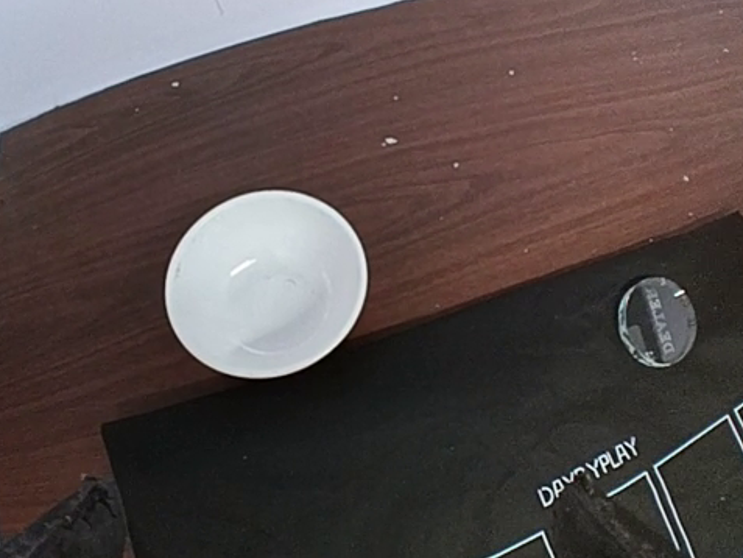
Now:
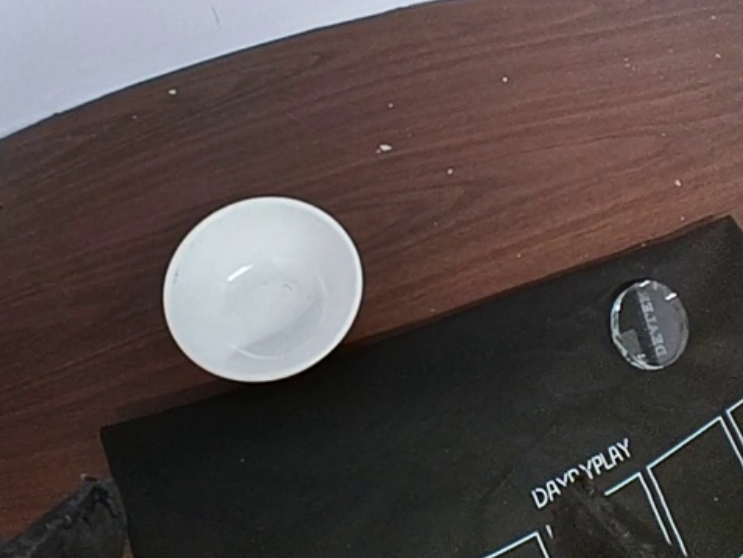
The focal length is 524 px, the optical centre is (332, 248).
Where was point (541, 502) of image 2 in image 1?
[547, 501]
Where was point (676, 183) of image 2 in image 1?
[685, 178]
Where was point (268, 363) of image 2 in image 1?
[271, 359]
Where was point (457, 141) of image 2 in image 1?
[463, 134]
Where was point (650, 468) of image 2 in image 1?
[657, 467]
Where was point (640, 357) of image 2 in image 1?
[648, 354]
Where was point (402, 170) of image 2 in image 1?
[408, 164]
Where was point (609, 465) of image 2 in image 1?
[616, 463]
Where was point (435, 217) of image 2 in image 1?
[441, 211]
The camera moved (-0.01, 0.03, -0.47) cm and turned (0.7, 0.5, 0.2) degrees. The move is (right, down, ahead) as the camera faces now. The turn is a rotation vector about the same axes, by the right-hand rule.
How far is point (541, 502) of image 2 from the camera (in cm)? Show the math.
Match in image 1: (547, 501)
Lens distortion: too large to triangulate
Depth by eye ≈ 26.6 cm
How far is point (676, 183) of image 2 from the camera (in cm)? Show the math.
Match in image 1: (685, 178)
Lens distortion: too large to triangulate
Depth by eye ≈ 37.1 cm
